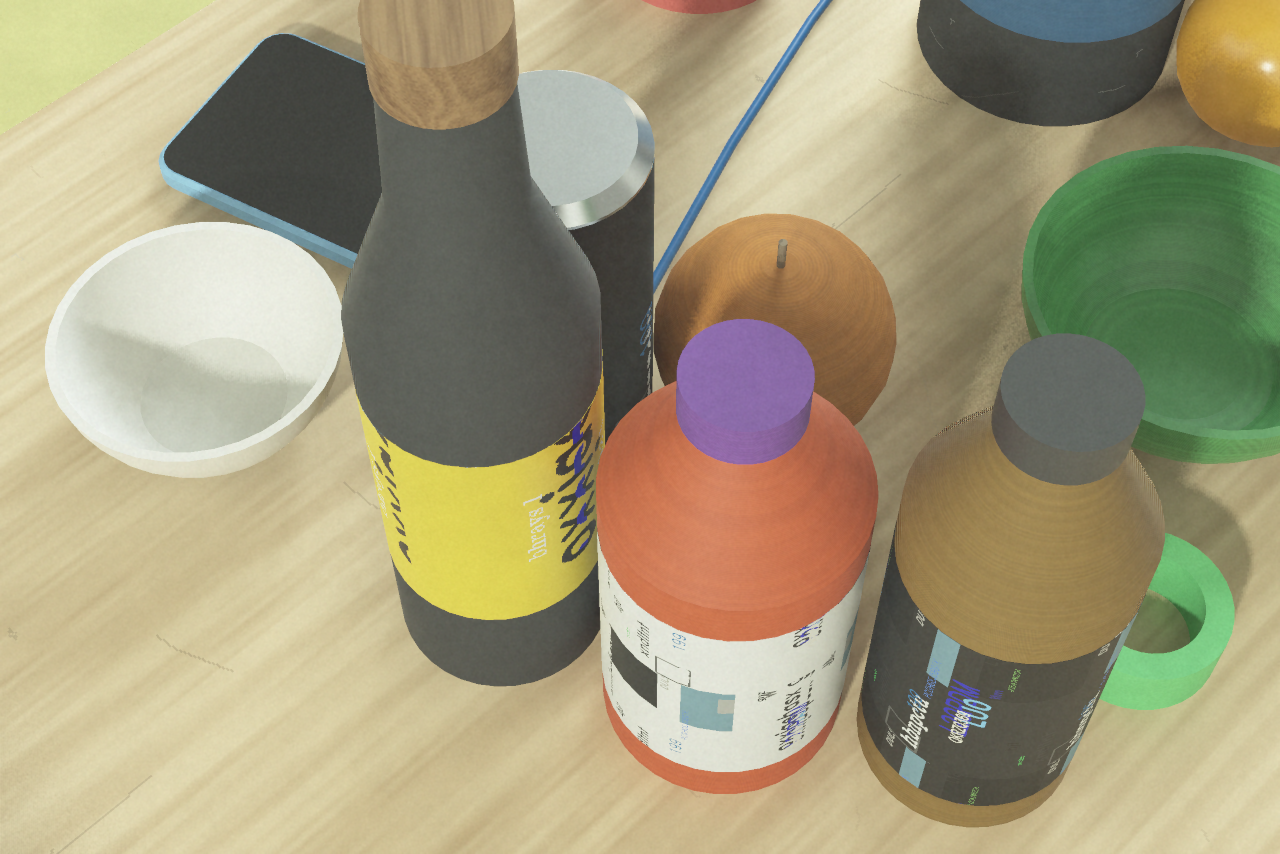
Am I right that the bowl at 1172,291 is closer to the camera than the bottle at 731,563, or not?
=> no
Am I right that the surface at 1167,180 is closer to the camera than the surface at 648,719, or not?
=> no
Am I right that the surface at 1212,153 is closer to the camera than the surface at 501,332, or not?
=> no
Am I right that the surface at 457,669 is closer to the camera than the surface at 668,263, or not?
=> yes
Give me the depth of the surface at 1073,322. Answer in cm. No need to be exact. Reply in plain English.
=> In this image, the depth of the surface at 1073,322 is roughly 61 cm.
